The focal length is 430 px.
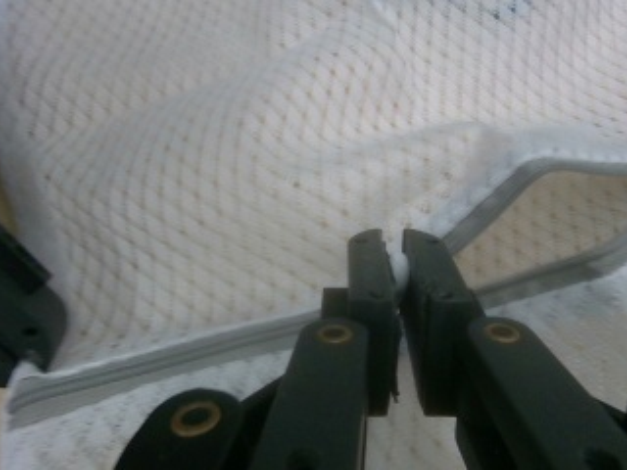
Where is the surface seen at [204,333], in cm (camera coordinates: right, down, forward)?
(-2.7, 2.5, 11.1)

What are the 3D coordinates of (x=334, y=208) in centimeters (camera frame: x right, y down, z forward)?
(0.7, -0.9, 14.2)

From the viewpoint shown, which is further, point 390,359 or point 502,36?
point 502,36

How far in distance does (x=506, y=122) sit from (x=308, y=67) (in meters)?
0.076

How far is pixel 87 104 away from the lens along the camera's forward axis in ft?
0.557

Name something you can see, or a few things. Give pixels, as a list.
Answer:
- stretch [181,353]

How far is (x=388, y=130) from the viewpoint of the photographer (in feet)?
0.494

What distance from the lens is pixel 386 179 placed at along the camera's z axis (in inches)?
5.64

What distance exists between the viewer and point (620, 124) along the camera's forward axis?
0.474 ft

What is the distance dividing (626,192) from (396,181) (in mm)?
73

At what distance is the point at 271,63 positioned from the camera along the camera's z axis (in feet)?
0.544

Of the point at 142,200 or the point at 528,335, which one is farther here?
the point at 142,200

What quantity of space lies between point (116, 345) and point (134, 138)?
75 millimetres

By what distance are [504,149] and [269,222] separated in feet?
0.263

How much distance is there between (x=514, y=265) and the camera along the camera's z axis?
0.389 ft

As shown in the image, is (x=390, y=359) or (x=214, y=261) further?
(x=214, y=261)

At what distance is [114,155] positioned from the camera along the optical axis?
0.527ft

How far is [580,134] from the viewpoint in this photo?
0.452 ft
